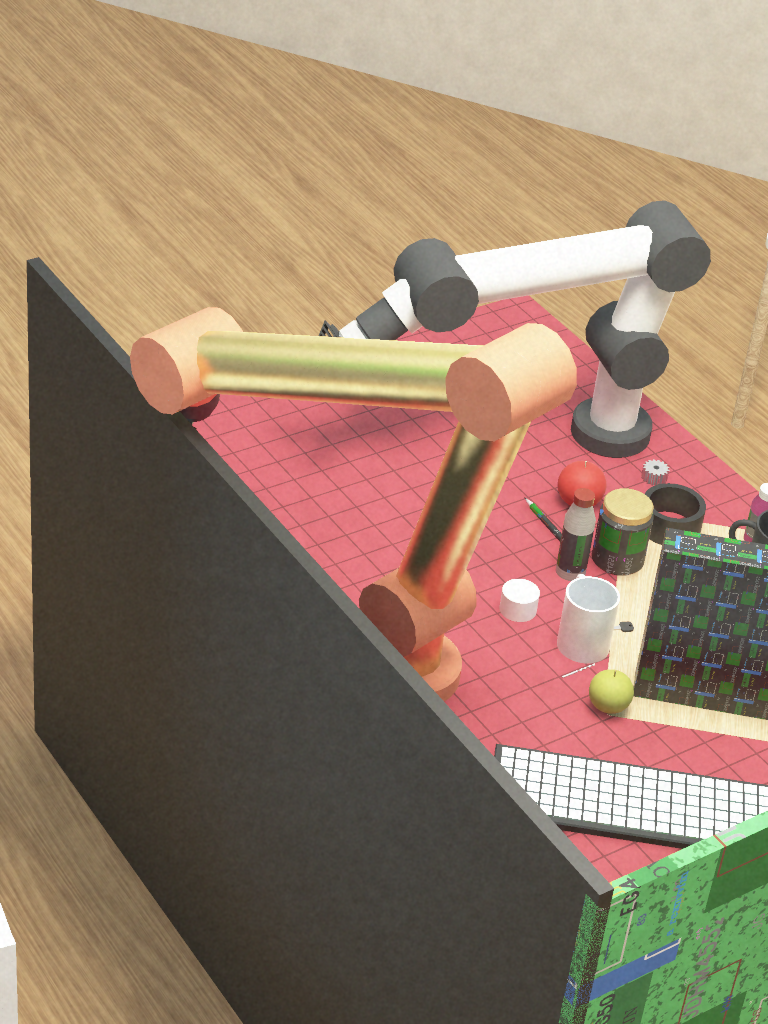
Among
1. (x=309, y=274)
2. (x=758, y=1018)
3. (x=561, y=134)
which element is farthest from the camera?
(x=561, y=134)

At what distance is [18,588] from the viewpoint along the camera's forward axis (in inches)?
161.18

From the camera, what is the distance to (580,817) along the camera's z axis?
2844mm

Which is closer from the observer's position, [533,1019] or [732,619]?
[533,1019]

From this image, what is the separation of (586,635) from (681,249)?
61.8 centimetres

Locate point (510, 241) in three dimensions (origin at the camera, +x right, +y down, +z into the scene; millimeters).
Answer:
(299, -639, 5211)

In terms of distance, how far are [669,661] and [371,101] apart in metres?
2.999

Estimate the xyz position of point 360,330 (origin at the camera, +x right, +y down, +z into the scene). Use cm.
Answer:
(-3.5, -26.7, 324.3)

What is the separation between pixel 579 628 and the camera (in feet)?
10.064

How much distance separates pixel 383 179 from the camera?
5.387 m

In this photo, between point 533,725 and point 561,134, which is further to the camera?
point 561,134

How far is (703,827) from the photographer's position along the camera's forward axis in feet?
9.347

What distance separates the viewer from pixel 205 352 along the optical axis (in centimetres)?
285.4

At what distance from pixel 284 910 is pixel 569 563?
647mm

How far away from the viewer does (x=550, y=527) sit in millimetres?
3323

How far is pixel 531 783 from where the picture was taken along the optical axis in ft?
9.464

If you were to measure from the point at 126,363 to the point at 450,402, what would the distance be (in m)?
0.578
